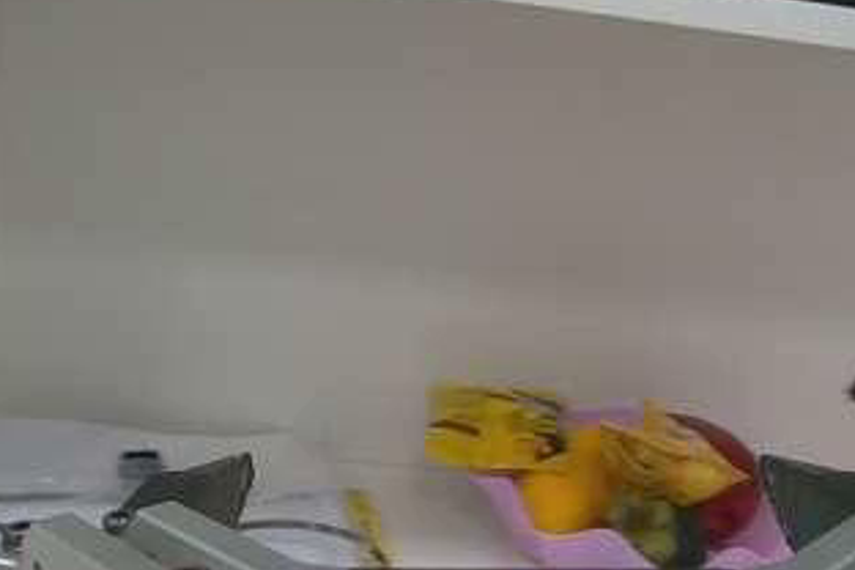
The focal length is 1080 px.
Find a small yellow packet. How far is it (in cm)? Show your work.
Position in the image: (483, 428)
Opposite edges: (429, 424), (563, 434)
Size in the image = √((563 − 429)² + (434 − 424)²) = 134 px
Actual size ≈ 8.2 cm
Depth = focal length × actual size / size in the image = 1080 × 8.2 / 134 = 66.1 cm
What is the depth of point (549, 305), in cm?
74.8
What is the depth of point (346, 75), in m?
0.70
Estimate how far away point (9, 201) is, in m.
0.70
